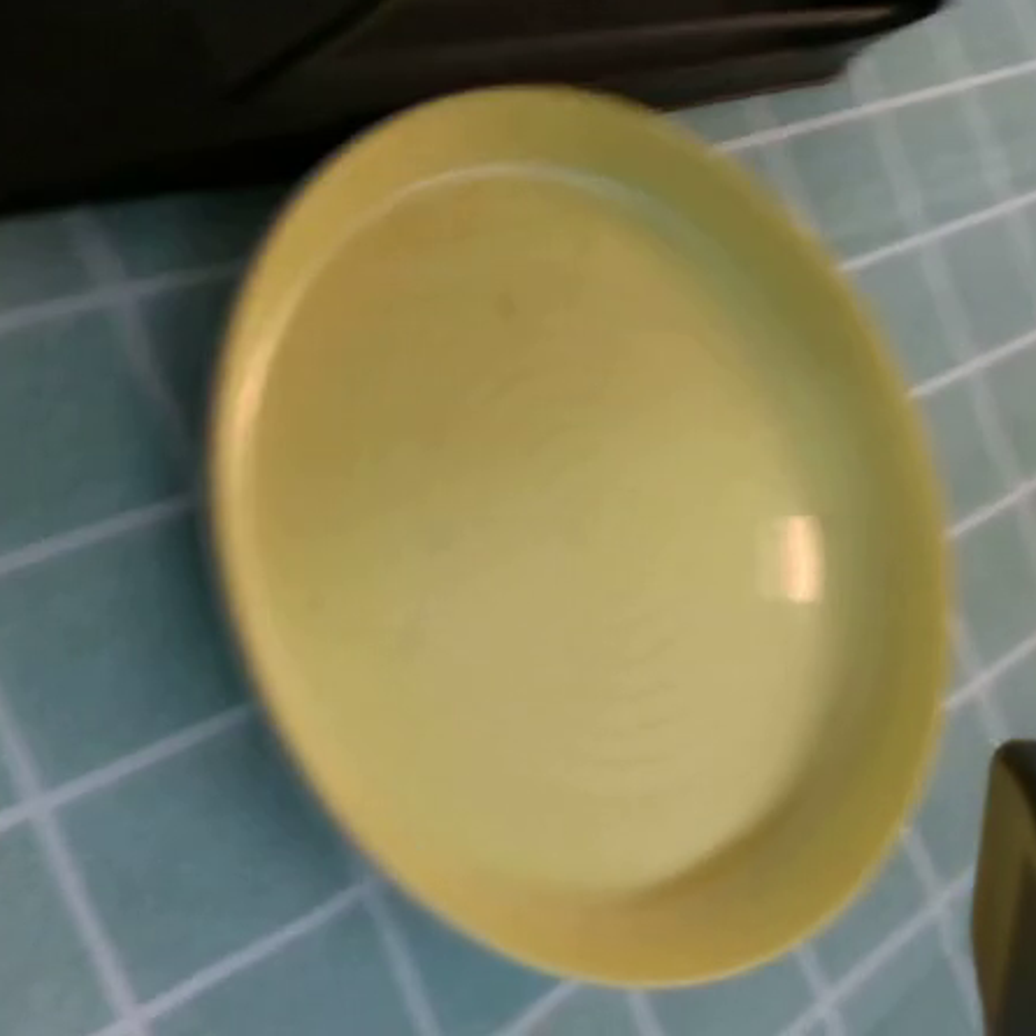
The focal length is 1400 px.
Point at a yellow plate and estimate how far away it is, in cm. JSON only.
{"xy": [567, 526], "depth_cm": 32.3}
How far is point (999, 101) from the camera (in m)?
0.481
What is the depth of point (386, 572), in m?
0.290
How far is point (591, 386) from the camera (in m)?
0.334
